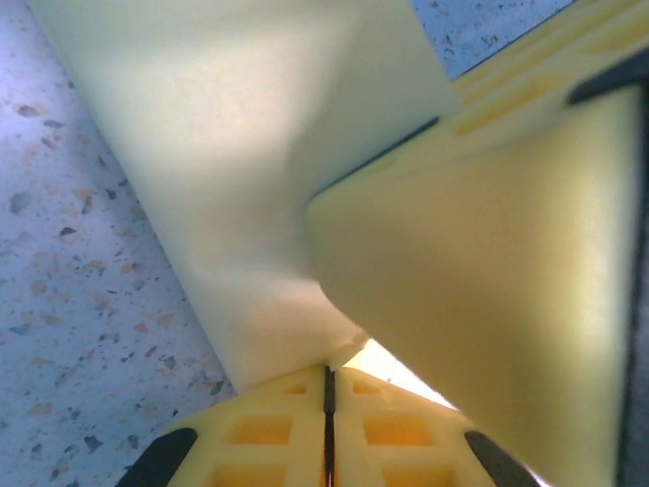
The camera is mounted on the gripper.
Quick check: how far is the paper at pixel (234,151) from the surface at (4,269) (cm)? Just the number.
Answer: 4.3
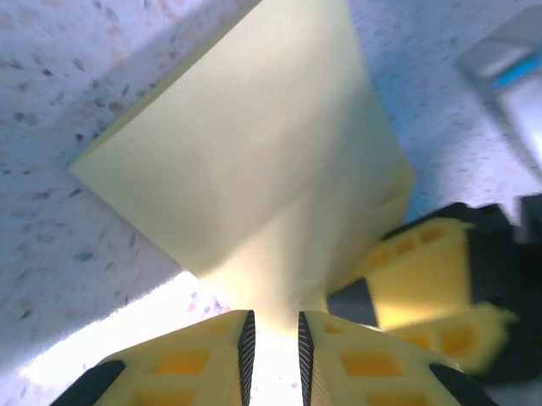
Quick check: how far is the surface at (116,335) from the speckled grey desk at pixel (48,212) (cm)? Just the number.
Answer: 4.2
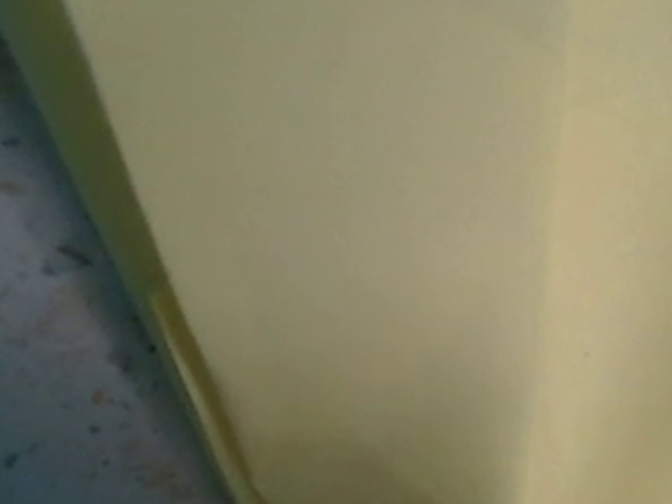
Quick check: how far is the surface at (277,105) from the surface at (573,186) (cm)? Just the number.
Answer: 3.0
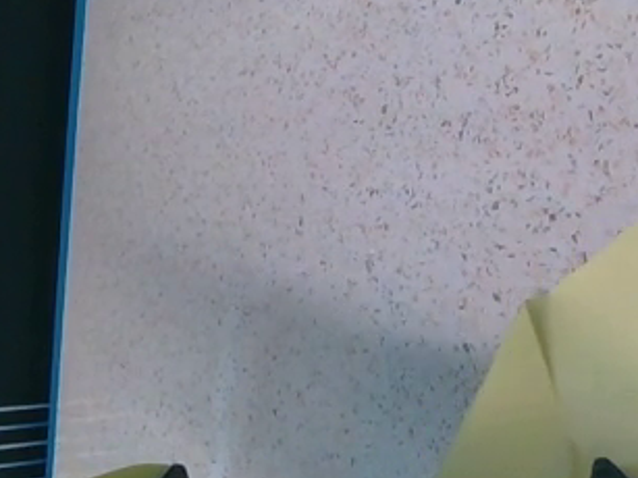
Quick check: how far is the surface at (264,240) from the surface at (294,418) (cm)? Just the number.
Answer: 10.0
